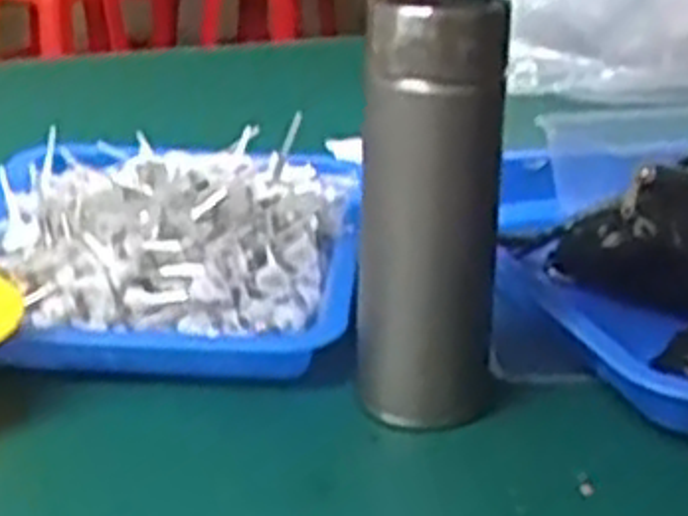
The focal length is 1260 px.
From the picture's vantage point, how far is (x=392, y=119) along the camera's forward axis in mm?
577

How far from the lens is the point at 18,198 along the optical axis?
0.804m

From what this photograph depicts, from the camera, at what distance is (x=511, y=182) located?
91.7 centimetres

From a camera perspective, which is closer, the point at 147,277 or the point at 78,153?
the point at 147,277

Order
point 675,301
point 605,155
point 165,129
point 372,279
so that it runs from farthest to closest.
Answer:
point 165,129 > point 605,155 > point 675,301 > point 372,279

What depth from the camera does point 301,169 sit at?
0.829 meters

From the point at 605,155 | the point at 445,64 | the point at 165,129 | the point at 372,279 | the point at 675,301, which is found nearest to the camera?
the point at 445,64

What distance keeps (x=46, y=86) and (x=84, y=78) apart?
0.032 meters

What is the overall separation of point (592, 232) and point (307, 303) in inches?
6.62

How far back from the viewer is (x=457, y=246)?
23.52 inches

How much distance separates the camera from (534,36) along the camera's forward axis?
1.182 metres

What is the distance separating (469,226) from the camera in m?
0.594

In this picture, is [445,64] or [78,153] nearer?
[445,64]

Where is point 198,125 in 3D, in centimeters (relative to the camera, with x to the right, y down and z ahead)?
(-10.4, -9.5, 90.2)

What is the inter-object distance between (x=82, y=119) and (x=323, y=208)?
244 millimetres

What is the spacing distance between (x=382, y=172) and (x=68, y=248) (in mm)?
214

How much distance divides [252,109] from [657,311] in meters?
0.334

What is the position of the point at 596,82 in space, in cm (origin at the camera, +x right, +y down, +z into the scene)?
(22.5, -15.7, 112.3)

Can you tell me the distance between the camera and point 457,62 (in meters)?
0.555

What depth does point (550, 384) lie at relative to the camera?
67.7 cm

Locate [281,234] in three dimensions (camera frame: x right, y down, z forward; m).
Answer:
(-0.038, -0.014, 0.762)

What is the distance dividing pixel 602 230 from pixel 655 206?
4.2 centimetres

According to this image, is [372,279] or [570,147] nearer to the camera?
[372,279]
